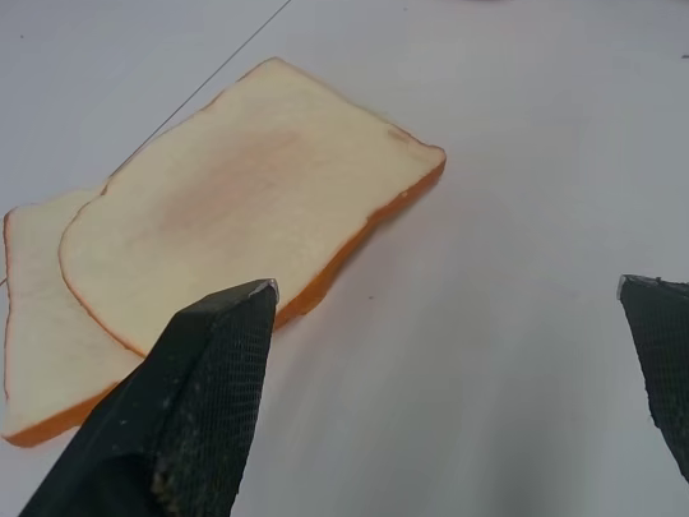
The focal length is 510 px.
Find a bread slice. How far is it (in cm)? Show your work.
Pixel: (271, 183)
Edges: (119, 338), (347, 103)
Span in the image = √((347 - 119)² + (338 - 103)²) = 327 px
Physical span ≈ 14.6 cm
Distance = focal length × physical span / span in the image = 510 × 14.6 / 327 = 22.8 cm
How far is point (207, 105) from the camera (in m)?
0.262
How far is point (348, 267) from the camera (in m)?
0.216
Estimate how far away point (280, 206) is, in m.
0.220
